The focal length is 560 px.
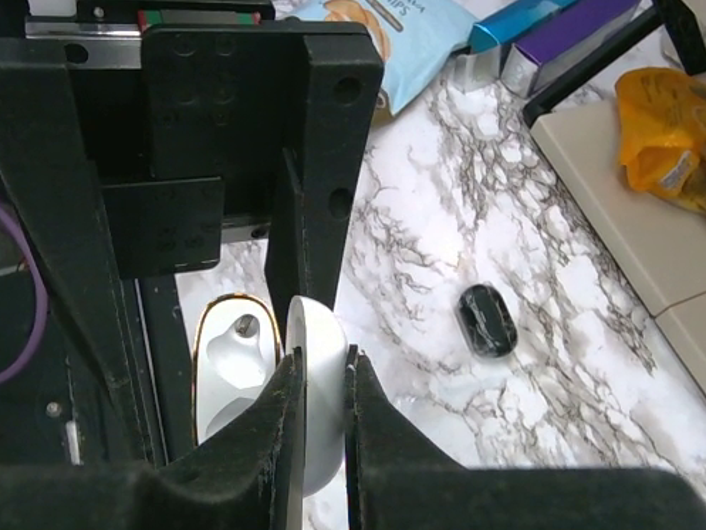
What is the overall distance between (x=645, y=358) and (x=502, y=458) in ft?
0.538

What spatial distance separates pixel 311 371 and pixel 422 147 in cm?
48.4

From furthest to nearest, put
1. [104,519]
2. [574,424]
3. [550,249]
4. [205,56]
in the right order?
[550,249] > [574,424] > [205,56] > [104,519]

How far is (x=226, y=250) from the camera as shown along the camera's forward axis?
1.690 feet

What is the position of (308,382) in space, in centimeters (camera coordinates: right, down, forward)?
(-1.1, 2.9, 13.5)

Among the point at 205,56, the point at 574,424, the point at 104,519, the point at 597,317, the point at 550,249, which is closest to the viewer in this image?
the point at 104,519

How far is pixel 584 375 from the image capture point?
0.476 metres

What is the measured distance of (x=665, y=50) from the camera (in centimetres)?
68.2

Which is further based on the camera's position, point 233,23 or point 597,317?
point 597,317

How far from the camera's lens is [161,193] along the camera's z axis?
176 mm

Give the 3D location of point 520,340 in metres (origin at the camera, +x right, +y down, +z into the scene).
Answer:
(0.147, 0.066, 0.488)

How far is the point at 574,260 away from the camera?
20.94 inches

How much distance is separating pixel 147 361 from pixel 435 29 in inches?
17.93

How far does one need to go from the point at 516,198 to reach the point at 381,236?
0.146 metres

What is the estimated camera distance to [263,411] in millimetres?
102

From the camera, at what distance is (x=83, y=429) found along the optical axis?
16.79 inches

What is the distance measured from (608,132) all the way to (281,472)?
1.917 ft

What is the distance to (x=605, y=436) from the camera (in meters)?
0.451

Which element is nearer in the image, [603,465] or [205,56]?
[205,56]

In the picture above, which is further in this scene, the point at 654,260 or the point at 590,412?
the point at 654,260

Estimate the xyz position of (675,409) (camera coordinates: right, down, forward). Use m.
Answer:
(0.274, 0.123, 0.465)

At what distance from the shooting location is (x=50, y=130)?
128 millimetres

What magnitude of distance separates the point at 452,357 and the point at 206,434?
1.165 ft
